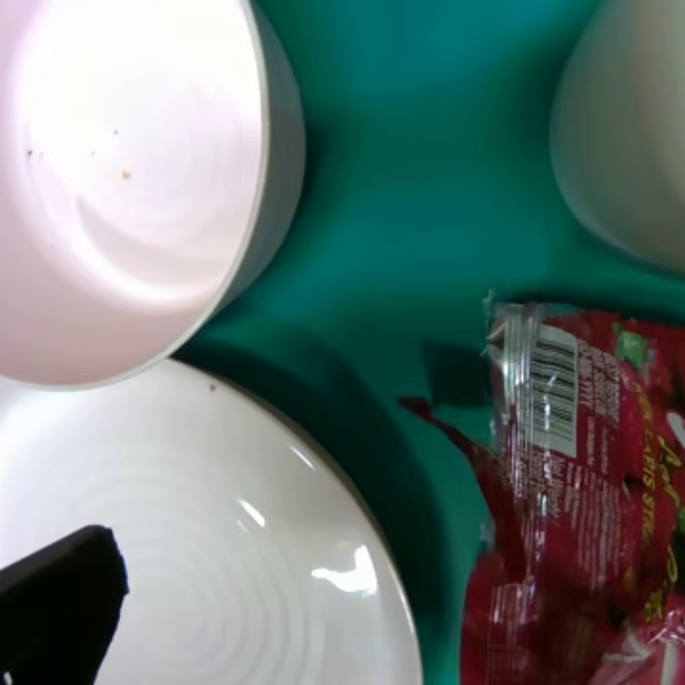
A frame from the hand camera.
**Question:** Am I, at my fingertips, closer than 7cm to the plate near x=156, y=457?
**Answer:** Nope

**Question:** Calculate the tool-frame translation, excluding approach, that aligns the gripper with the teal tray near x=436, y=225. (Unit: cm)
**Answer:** right: 0.5, up: 2.8

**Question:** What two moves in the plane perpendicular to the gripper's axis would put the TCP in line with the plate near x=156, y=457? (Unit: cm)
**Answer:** left: 8.2, down: 4.6

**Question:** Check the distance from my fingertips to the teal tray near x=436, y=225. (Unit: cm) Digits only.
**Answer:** 9.4

